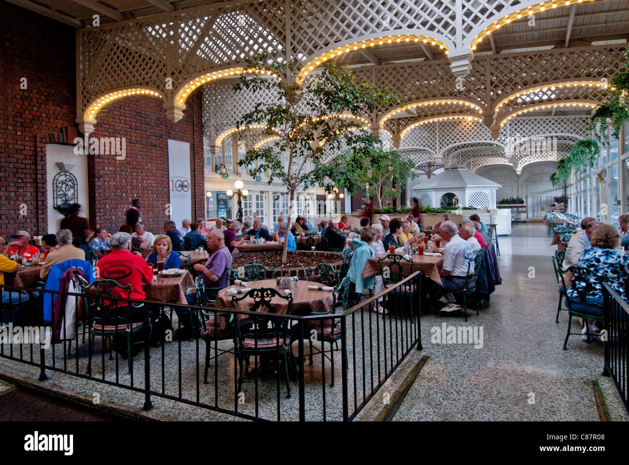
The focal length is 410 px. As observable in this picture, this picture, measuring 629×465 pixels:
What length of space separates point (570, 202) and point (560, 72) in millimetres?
18811

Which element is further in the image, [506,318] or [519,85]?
[519,85]

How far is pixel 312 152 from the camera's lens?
267 inches

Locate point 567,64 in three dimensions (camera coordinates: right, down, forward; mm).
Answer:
(5550, -3691, 9023)

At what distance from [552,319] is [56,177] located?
31.3 feet

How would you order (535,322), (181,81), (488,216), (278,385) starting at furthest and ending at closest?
(488,216)
(181,81)
(535,322)
(278,385)

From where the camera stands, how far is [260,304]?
3309mm

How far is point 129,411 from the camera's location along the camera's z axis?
311cm

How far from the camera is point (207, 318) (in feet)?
13.2

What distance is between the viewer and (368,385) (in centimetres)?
354

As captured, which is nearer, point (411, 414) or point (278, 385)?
point (278, 385)

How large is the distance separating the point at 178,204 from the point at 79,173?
2.88 m

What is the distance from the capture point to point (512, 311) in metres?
5.92

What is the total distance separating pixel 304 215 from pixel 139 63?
1370cm

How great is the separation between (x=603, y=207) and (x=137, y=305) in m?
13.2

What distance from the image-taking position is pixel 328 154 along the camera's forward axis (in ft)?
54.6

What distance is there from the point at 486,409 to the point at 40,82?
978 centimetres

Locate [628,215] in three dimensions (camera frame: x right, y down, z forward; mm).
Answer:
(5571, -296, 7297)

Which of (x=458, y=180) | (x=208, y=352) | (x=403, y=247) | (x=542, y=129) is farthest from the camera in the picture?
(x=458, y=180)

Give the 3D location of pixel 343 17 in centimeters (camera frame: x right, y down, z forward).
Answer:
(52, -382, 730)

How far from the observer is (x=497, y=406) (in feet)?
10.1

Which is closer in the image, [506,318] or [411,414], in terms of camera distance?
[411,414]

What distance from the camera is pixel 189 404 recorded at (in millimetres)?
3031
